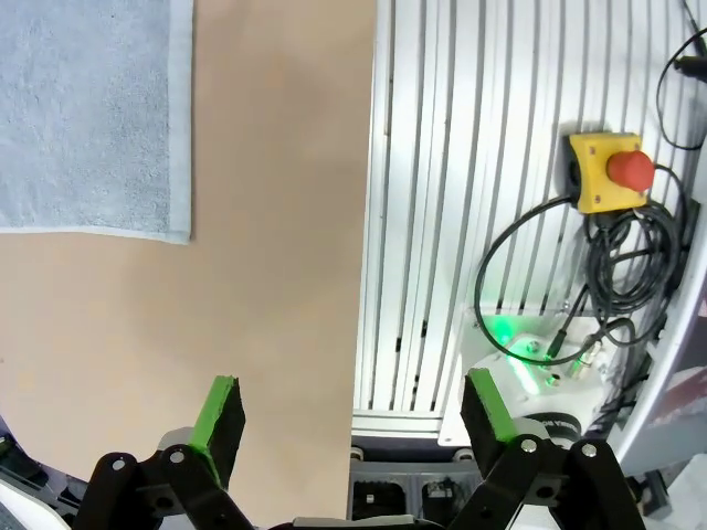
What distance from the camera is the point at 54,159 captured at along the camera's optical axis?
0.894 feet

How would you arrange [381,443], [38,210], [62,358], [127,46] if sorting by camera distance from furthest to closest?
[381,443], [62,358], [38,210], [127,46]

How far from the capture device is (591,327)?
445mm

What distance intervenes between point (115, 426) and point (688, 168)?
802 mm

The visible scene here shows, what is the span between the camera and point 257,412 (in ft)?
1.250

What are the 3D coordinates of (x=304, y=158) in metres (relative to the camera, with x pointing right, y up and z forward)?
(-0.032, 0.079, 0.269)

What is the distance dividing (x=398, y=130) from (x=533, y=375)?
31.7 cm

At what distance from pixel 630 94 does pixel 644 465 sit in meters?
0.631

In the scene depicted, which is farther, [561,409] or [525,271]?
[525,271]

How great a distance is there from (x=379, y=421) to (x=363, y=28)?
514 mm

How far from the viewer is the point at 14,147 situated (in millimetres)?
266

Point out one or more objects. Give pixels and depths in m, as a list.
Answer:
- yellow emergency stop box (607,170): 0.325 m

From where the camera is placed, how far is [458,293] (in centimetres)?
46.6

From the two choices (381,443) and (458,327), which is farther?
(381,443)

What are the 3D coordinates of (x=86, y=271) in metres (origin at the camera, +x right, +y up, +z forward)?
(-0.249, 0.002, 0.320)

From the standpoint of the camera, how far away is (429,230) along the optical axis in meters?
0.433

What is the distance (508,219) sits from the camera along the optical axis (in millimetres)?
421

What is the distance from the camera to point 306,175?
27.4 centimetres
